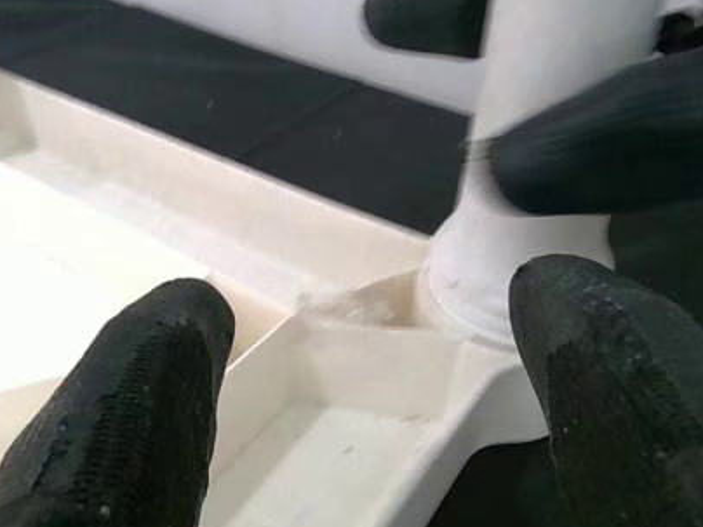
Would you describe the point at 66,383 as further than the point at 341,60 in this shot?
No

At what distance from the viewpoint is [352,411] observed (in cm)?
24.3

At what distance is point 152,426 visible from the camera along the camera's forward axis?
6.9cm

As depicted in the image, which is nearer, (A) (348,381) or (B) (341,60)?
(A) (348,381)

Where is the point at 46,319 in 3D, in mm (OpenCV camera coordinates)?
(-115, 21, 264)

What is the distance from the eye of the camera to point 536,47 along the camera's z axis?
17.5 cm

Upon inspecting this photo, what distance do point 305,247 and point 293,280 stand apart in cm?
1.5

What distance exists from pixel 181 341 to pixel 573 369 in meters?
0.044

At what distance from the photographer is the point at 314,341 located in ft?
0.774

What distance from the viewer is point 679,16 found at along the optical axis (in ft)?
0.597

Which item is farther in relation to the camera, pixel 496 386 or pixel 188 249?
pixel 188 249

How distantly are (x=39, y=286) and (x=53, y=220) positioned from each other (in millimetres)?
29

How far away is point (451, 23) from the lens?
0.667 feet

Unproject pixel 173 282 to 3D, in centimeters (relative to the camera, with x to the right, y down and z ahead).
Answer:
(-2.5, 0.3, 9.9)

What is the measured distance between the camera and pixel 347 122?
438 millimetres

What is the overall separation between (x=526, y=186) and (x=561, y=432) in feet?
0.218

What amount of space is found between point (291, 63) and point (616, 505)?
467 mm

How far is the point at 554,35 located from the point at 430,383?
0.381ft

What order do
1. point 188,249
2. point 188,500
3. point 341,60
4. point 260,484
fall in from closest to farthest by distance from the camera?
point 188,500 < point 260,484 < point 188,249 < point 341,60

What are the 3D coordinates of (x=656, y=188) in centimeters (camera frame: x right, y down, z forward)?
(5.8, -1.4, 13.5)

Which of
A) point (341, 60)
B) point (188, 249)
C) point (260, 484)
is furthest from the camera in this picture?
point (341, 60)

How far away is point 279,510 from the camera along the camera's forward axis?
0.696 ft

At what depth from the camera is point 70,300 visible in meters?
0.274
